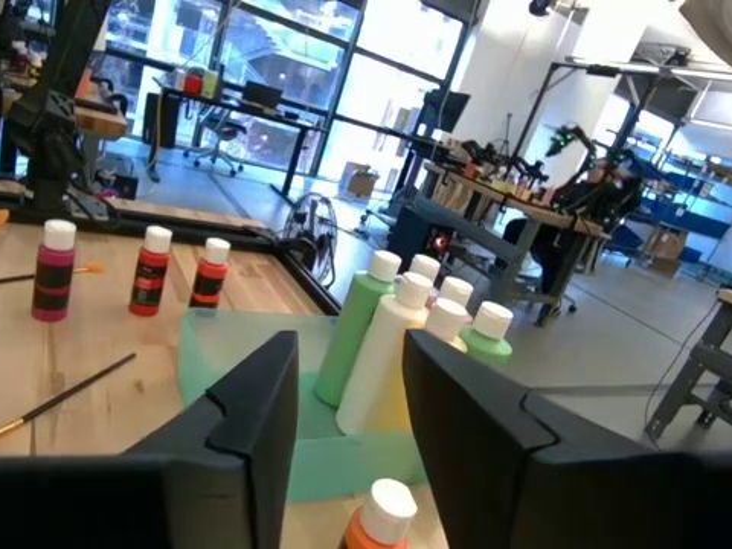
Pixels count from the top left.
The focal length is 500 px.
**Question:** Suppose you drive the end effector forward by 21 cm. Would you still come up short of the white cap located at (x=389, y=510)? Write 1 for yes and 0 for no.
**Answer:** 0

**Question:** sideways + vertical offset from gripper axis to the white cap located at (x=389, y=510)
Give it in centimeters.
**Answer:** 2.9 cm right; 15.4 cm down

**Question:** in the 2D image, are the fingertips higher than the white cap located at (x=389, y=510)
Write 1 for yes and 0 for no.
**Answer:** 1

